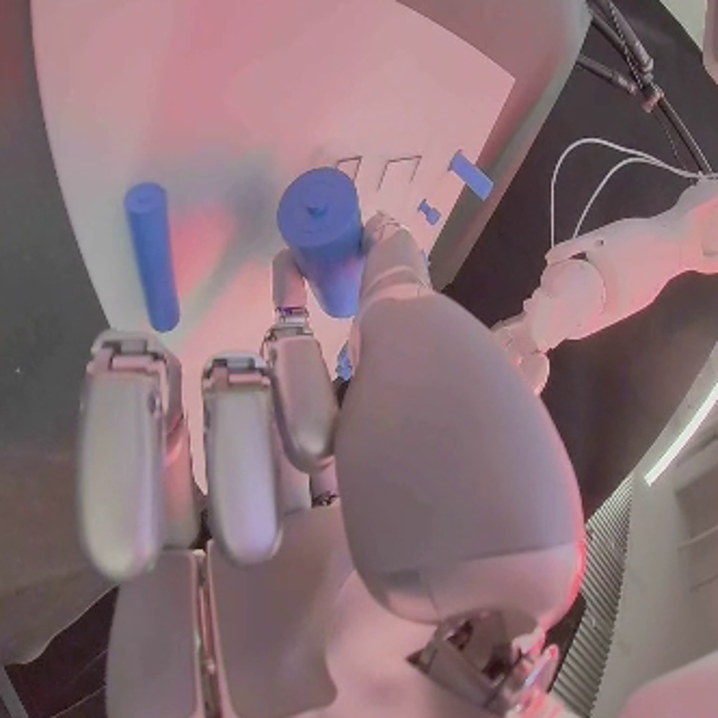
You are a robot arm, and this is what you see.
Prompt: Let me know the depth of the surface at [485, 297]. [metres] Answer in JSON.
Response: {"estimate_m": 0.785}

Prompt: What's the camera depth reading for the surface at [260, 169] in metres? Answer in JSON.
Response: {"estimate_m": 0.112}

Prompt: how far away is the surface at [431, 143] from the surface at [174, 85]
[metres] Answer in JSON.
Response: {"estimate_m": 0.193}

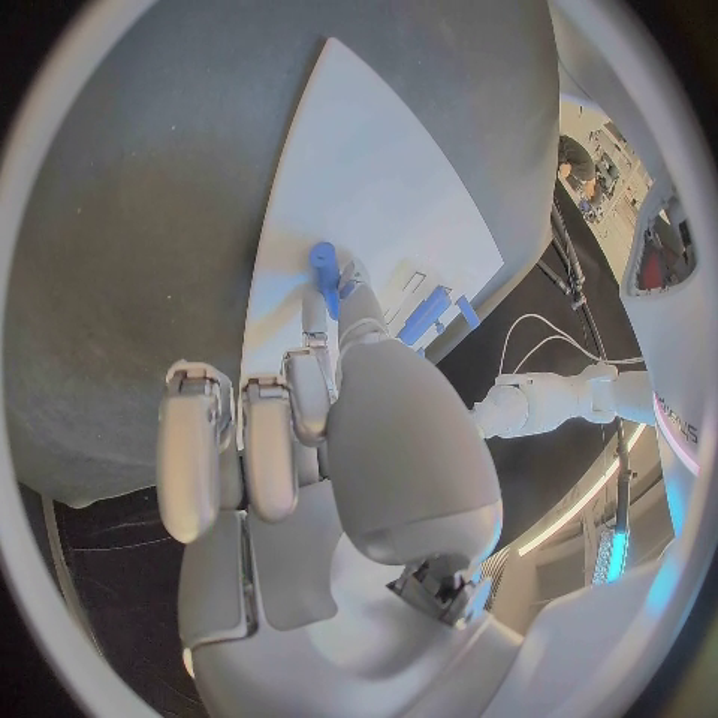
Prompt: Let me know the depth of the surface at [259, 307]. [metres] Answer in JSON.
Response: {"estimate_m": 0.114}

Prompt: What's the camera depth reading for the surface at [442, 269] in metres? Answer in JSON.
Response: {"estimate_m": 0.193}

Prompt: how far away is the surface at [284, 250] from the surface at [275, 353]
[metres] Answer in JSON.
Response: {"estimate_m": 0.080}

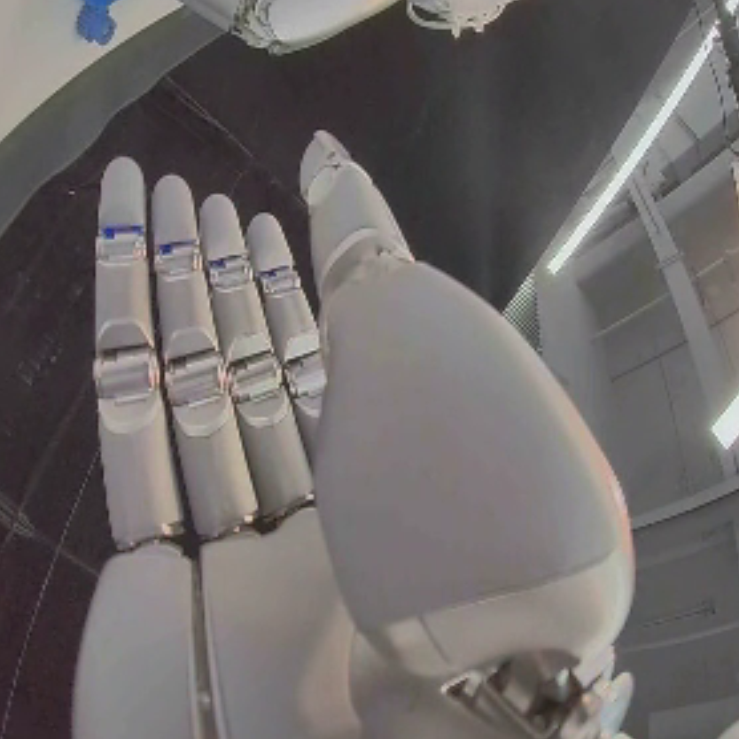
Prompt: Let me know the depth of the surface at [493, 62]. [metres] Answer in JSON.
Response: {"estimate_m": 0.684}

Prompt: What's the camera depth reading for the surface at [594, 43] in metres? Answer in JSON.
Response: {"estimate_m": 0.643}

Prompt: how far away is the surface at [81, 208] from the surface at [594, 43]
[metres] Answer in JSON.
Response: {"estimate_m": 1.269}

